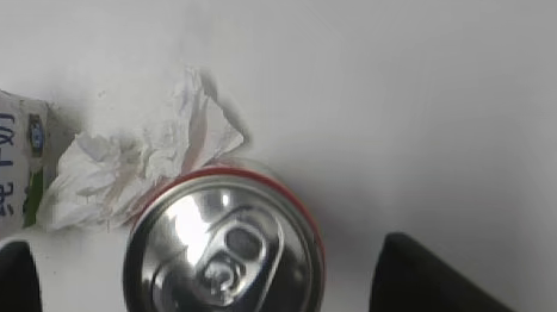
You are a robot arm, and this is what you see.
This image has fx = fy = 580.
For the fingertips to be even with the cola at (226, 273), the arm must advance 3 centimeters.
